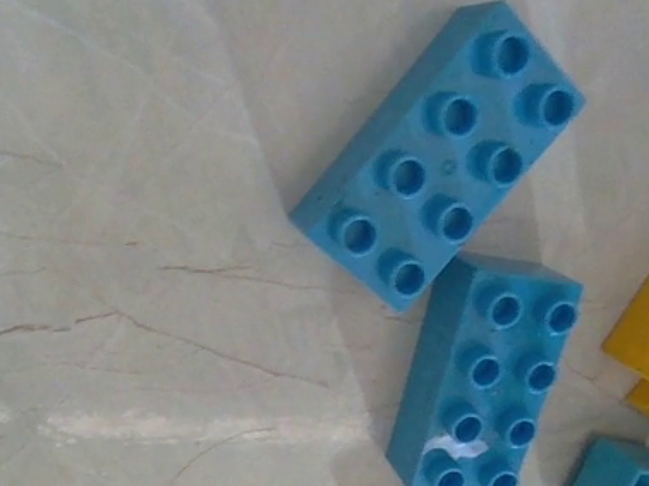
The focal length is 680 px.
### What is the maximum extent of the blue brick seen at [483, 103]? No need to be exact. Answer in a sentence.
In real life, the blue brick seen at [483, 103] is about 62 millimetres long.

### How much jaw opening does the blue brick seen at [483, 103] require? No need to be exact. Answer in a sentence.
The blue brick seen at [483, 103] measures 35 millimetres across.

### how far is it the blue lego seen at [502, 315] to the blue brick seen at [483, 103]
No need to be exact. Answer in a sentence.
The vector from the blue lego seen at [502, 315] to the blue brick seen at [483, 103] has a length of 50 millimetres.

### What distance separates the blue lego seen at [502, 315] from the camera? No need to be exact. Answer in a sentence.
From the viewpoint of this photo, the blue lego seen at [502, 315] is 165 millimetres away.

